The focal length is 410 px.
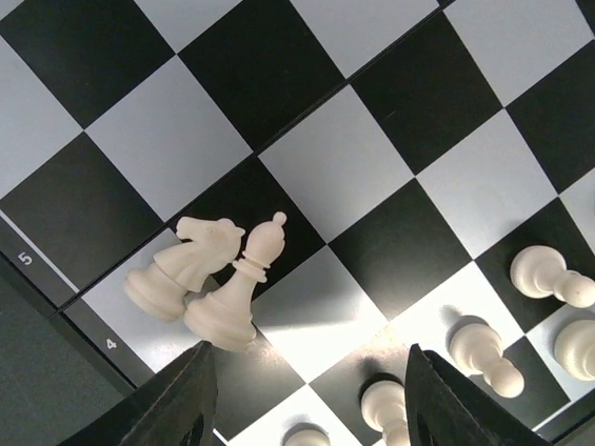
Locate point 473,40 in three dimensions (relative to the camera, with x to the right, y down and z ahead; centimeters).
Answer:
(4.8, -5.0, 11.1)

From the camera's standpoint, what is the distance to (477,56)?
11.1cm

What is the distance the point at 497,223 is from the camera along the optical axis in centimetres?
12.0

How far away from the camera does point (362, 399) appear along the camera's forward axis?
126 mm

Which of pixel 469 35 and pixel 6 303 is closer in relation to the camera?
pixel 469 35

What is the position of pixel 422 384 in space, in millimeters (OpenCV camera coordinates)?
(25, 32, 80)

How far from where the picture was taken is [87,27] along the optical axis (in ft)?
0.345

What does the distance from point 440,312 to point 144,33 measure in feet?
0.373

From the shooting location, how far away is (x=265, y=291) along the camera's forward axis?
4.73 inches

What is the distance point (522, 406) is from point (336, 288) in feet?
0.250

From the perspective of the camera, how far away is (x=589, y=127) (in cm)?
11.6

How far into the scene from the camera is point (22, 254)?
0.115 metres

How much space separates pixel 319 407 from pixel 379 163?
0.254ft

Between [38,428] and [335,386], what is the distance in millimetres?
103

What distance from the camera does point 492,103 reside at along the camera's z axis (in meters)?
0.114

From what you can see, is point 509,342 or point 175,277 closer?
point 175,277

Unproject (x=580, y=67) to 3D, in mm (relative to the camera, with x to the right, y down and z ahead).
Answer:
(80, -44, 113)

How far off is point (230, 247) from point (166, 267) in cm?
1.7

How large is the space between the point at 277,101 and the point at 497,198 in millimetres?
69

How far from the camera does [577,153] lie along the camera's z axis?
118mm
